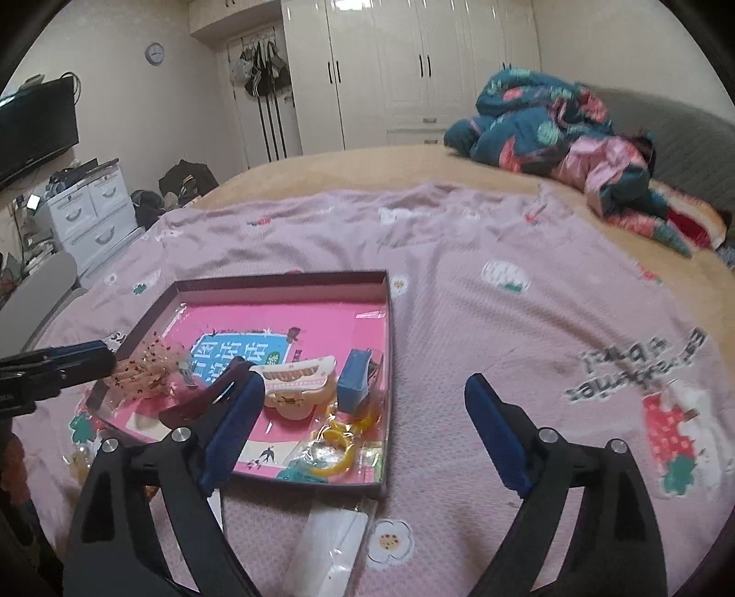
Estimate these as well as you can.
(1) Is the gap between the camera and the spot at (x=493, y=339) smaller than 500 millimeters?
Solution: yes
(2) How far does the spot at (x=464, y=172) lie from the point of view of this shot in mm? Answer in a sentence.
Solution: The camera is 851 millimeters from the spot at (x=464, y=172).
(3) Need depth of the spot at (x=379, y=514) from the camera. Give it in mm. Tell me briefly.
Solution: Approximately 142 millimeters.
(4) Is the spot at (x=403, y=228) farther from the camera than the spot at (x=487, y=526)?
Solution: yes
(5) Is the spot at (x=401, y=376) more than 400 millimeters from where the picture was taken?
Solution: no
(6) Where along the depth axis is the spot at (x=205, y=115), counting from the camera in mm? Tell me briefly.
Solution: Looks like 2099 millimeters.
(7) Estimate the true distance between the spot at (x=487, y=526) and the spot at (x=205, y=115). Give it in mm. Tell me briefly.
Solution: roughly 3356 millimeters
